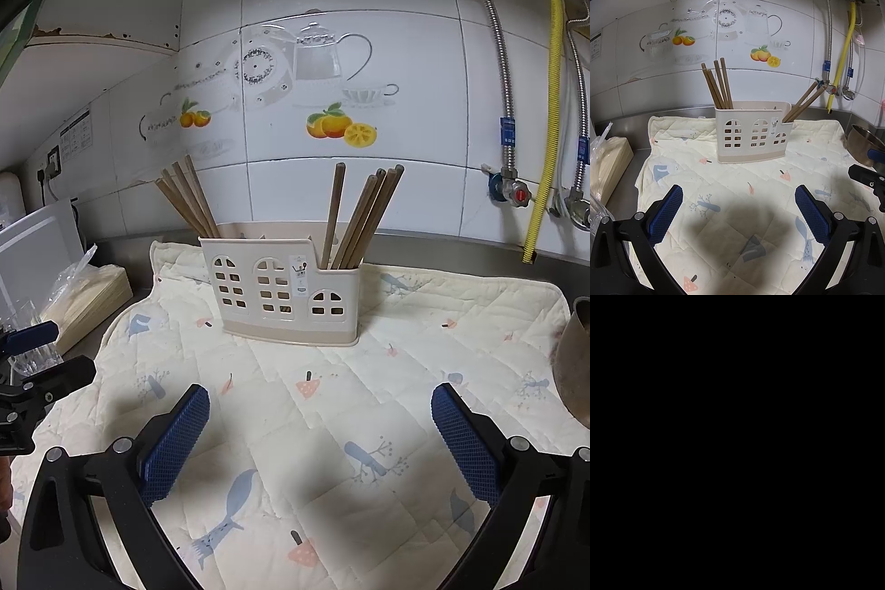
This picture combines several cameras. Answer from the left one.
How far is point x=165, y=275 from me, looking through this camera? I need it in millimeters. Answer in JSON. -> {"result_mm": 499}
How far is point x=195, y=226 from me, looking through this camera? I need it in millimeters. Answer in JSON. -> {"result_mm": 309}
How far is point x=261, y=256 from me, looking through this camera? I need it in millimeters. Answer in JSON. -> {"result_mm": 304}
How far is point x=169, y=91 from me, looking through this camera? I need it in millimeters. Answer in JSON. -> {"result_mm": 363}
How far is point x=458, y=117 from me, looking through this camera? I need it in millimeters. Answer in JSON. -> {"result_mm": 279}
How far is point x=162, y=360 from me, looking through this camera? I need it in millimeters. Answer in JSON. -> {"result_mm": 344}
